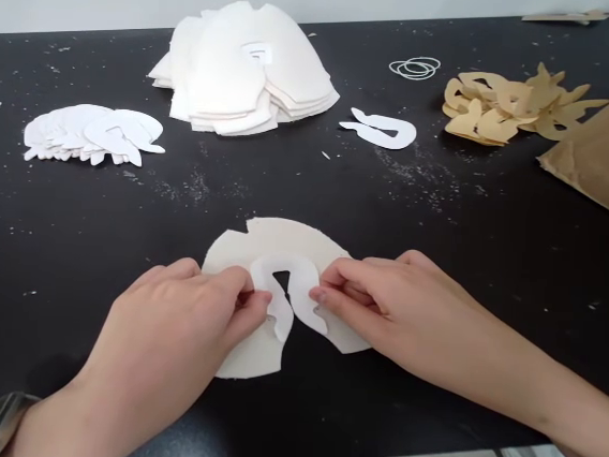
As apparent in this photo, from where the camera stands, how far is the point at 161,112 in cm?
31.5

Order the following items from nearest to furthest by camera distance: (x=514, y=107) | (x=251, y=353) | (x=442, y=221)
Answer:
(x=251, y=353) < (x=442, y=221) < (x=514, y=107)

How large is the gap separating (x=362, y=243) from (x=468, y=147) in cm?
19.1

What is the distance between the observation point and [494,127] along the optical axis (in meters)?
0.39

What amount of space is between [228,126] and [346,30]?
1.011 ft

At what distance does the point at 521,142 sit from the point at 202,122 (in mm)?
329

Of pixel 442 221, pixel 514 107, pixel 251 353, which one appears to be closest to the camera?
pixel 251 353

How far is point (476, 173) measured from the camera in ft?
1.17

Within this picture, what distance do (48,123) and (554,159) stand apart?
0.49 metres

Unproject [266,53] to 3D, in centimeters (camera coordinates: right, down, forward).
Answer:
(-3.6, -22.5, 29.5)

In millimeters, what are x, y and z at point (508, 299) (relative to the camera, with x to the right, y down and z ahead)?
(144, 65, 300)

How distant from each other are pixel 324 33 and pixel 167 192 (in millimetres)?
391

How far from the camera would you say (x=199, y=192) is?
0.936 feet

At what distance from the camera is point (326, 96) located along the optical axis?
34.1cm

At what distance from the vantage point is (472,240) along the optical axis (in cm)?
31.3

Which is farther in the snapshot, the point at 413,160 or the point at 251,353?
the point at 413,160

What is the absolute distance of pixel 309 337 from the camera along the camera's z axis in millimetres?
249

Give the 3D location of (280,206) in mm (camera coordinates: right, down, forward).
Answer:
(-23, -26, 294)

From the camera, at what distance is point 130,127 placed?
0.29m

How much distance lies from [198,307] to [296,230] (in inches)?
4.85

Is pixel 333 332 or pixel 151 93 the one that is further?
pixel 151 93

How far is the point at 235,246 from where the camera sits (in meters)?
0.27
